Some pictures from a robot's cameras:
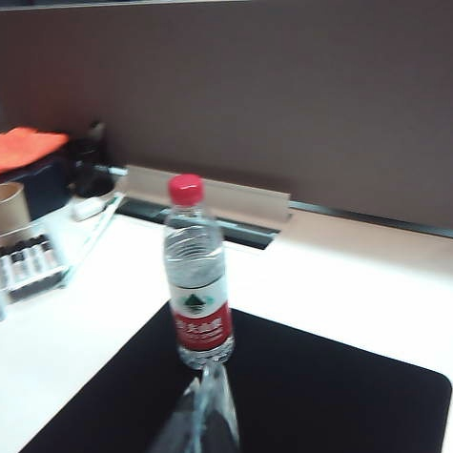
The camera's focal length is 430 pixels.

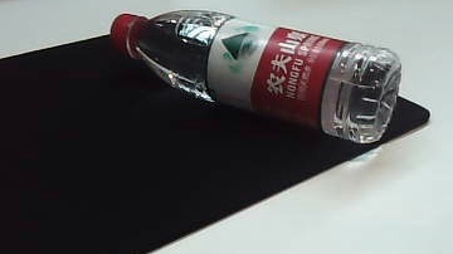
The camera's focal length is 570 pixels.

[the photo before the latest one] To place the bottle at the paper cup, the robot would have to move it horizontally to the left in the image.
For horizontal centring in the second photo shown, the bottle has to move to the left.
